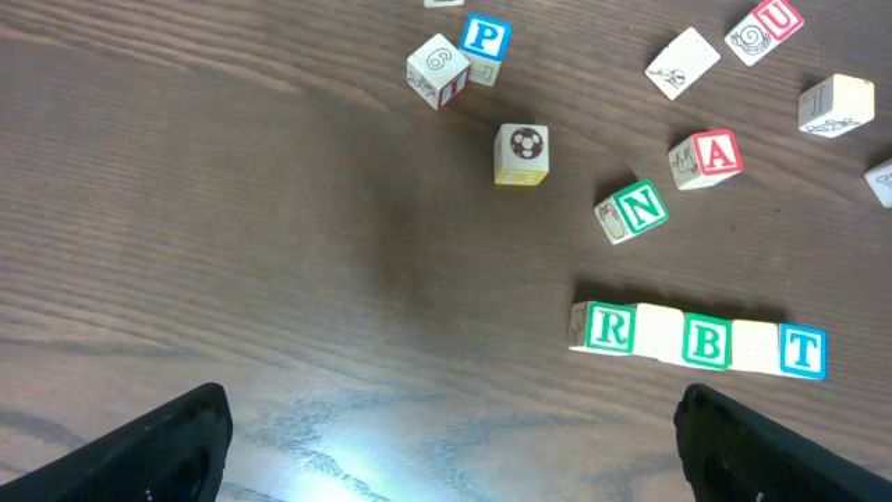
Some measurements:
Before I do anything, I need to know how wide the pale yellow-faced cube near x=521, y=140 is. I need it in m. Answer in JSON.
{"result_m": 0.033}
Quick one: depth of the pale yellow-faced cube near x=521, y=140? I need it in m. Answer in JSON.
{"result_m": 0.283}
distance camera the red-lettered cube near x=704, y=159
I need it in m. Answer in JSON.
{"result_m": 0.293}
